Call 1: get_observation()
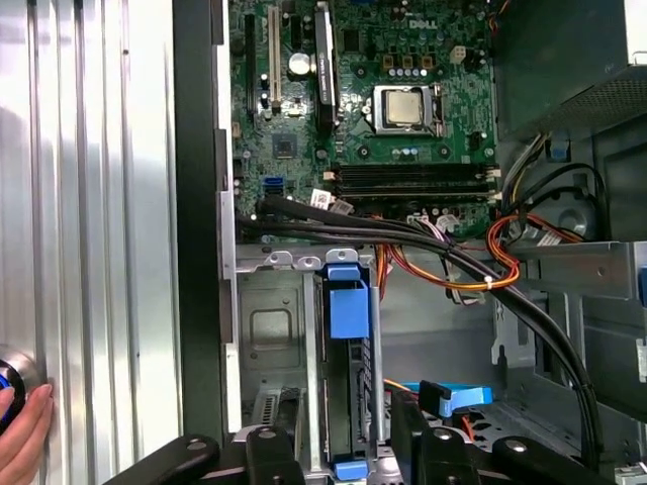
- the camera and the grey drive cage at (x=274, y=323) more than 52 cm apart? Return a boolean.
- false
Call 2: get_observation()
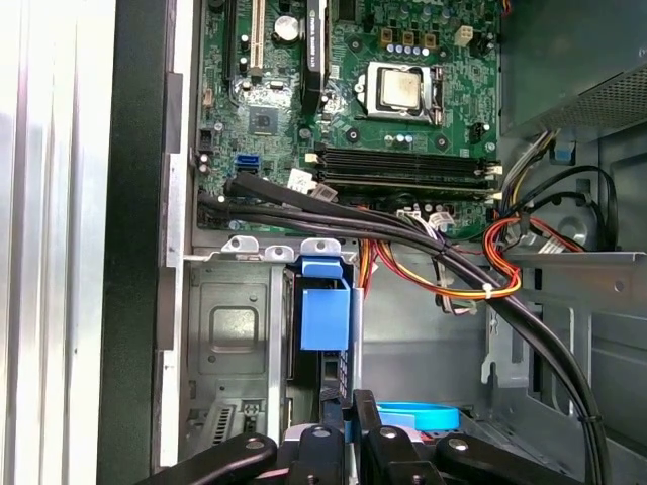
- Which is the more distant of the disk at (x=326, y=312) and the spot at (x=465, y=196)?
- the spot at (x=465, y=196)
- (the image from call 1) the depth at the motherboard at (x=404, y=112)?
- about 36.0 cm
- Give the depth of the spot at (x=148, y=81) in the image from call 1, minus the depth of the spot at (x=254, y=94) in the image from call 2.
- 5.8 cm
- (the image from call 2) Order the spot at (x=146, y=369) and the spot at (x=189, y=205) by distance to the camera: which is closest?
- the spot at (x=146, y=369)
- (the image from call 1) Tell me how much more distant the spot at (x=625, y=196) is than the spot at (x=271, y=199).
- about 5.9 cm
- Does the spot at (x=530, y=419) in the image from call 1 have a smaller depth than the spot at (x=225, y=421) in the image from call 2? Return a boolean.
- false
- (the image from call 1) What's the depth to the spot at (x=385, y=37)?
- about 36.9 cm
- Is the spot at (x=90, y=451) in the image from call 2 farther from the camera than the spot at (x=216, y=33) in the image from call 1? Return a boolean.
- true
